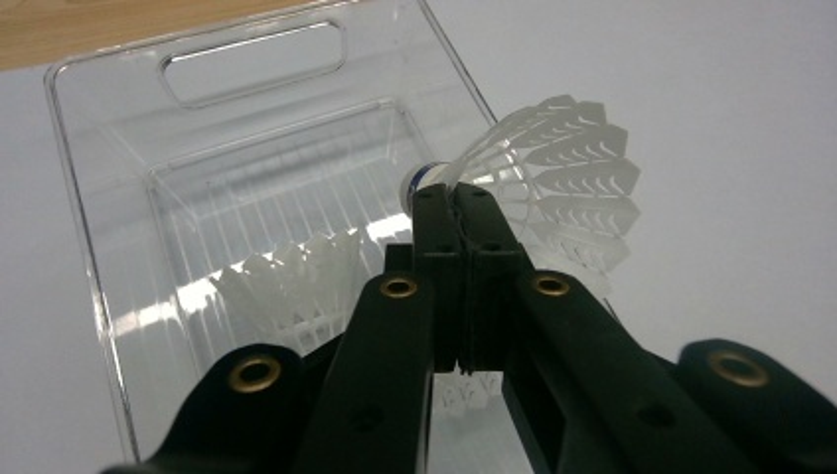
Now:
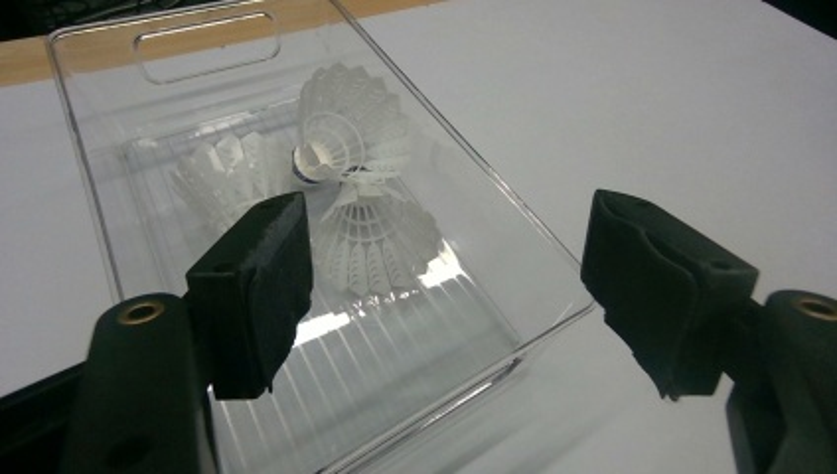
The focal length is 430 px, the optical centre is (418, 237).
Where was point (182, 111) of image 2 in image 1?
[220, 122]
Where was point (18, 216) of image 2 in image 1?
[33, 270]
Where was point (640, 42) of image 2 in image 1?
[795, 42]
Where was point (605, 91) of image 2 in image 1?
[740, 122]
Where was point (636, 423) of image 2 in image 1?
out of view
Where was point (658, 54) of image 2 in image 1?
[816, 63]
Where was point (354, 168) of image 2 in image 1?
moved
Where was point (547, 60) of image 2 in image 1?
[673, 67]
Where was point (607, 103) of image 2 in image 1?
[741, 142]
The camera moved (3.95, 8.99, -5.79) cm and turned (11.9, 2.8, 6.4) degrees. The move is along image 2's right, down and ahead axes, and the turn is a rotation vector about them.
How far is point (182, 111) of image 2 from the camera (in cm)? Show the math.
In image 1: (220, 122)
Lens distortion: small
Corrected for the turn = (220, 122) rotated by (-11.9, -2.8, -6.4) degrees = (193, 236)
Shift in y = 236 - 111 = 125 px
Pixels from centre = 236 - 237 = -1 px
Depth = (focal length * move down - pixels from centre * move ahead) / shift = (430 * 8.99 - (-1) * (-5.79)) / 125 = (3865.7 - 5.79) / 125 = 3859.91 / 125 = 30.9 cm
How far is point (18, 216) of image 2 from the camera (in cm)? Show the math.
In image 1: (33, 270)
Lens distortion: small
Corrected for the turn = (33, 270) rotated by (-11.9, -2.8, -6.4) degrees = (-16, 416)
Shift in y = 416 - 216 = 200 px
Pixels from centre = 416 - 237 = 179 px
Depth = (focal length * move down - pixels from centre * move ahead) / shift = (430 * 8.99 - 179 * (-5.79)) / 200 = (3865.7 - (-1036.41)) / 200 = 4902.11 / 200 = 24.5 cm
